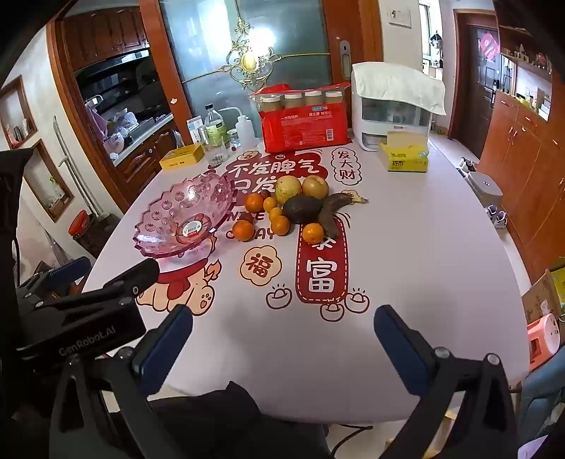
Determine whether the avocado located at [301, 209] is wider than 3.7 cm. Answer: Yes
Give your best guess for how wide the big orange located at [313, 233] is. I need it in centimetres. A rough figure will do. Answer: Approx. 4 cm
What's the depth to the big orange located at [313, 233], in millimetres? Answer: Approx. 406 mm
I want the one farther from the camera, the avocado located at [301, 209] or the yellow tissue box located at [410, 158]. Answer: The yellow tissue box
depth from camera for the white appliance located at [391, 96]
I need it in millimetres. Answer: Approx. 448 mm
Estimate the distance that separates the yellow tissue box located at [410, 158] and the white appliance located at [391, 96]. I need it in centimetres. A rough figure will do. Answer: Approx. 19 cm
